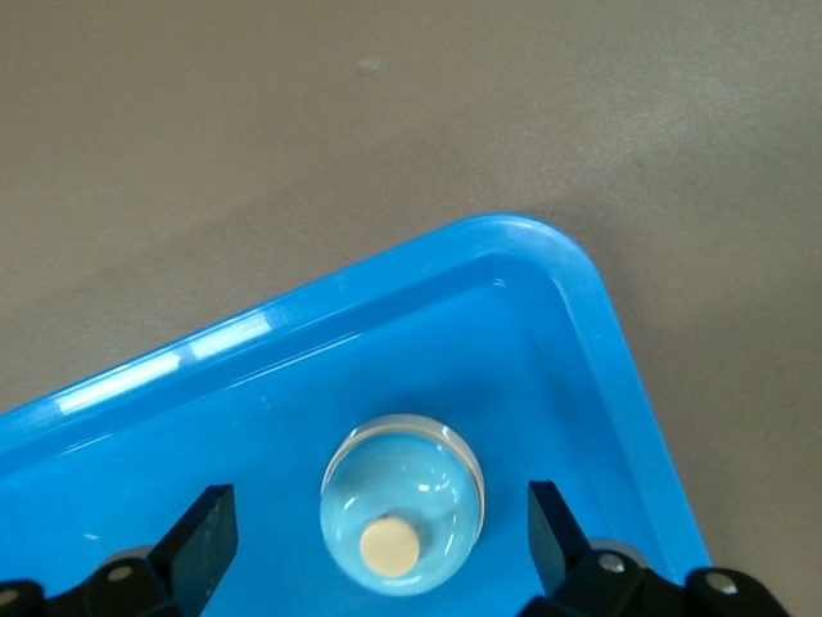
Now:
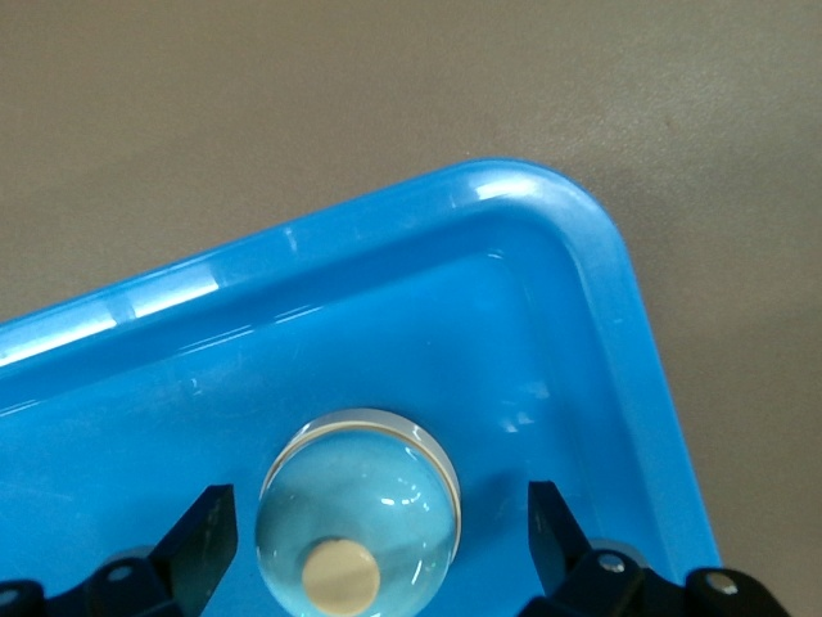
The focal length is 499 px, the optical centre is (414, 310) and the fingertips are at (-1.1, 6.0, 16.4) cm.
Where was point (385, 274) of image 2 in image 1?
[411, 304]
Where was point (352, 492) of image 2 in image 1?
[395, 481]
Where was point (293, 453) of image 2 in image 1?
[346, 452]
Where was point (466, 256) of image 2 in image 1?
[475, 287]
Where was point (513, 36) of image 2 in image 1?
[503, 102]
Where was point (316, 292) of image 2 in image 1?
[355, 323]
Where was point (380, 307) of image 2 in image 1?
[408, 331]
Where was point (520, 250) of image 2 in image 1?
[517, 282]
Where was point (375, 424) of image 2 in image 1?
[411, 426]
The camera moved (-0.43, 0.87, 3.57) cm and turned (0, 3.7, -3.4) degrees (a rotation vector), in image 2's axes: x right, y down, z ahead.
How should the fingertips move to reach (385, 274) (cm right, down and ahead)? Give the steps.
In image 1: (411, 304)
Lens distortion: small
With the camera's turn undone = (411, 304) rotated by (0, -3.7, 3.4) degrees = (379, 303)
Parallax in y = 303 - 274 = 29 px
Pixels from centre = 303 - 310 = -7 px
Depth = (focal length * move down - pixels from centre * move ahead) / parallax = (499 * 0.87 - (-7) * 3.57) / 29 = (434.13 - (-24.99)) / 29 = 459.12 / 29 = 15.8 cm
Right of the camera = (x - centre x) * depth / focal length = (385 - 414) * 15.8 / 499 = -0.9 cm
Down from the camera = (y - centre y) * depth / focal length = (274 - 310) * 15.8 / 499 = -1.1 cm
From the fingertips = (right, down, depth) - fingertips = (-0.9, -1.1, 15.8) - (-1.1, 6.0, 16.4) = (0.2, -7.1, -0.6) cm
Would the fingertips close on that exact spot? no
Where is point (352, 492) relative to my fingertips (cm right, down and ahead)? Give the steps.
In image 1: (395, 481)
Lens distortion: small
With the camera's turn undone = (395, 481) rotated by (0, -3.7, 3.4) degrees = (352, 479)
Parallax in y = 479 - 492 = -13 px
Pixels from centre = 479 - 310 = 169 px
Depth = (focal length * move down - pixels from centre * move ahead) / parallax = (499 * 0.87 - 169 * 3.57) / (-13) = (434.13 - 603.33) / (-13) = -169.2 / (-13) = 13.0 cm
Right of the camera = (x - centre x) * depth / focal length = (352 - 414) * 13.0 / 499 = -1.6 cm
Down from the camera = (y - centre y) * depth / focal length = (492 - 310) * 13.0 / 499 = 4.7 cm
From the fingertips = (right, down, depth) - fingertips = (-1.6, 4.7, 13.0) - (-1.1, 6.0, 16.4) = (-0.5, -1.3, -3.4) cm
Would the fingertips close on that exact spot? maybe
